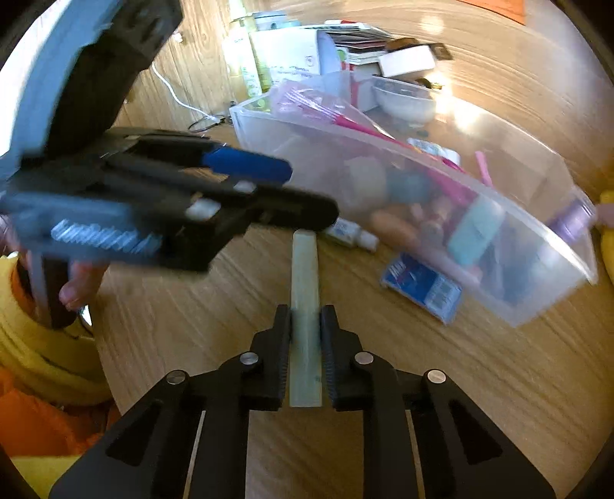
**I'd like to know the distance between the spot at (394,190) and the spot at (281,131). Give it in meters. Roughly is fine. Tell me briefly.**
Somewhere around 0.08 m.

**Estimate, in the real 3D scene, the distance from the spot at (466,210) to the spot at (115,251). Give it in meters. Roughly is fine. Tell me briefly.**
0.13 m

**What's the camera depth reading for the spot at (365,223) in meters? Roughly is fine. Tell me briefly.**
Estimated at 0.16 m.

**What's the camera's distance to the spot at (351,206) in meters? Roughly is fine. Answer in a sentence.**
That's 0.16 m.

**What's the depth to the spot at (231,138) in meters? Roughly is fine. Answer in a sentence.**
I'd say 0.29 m.

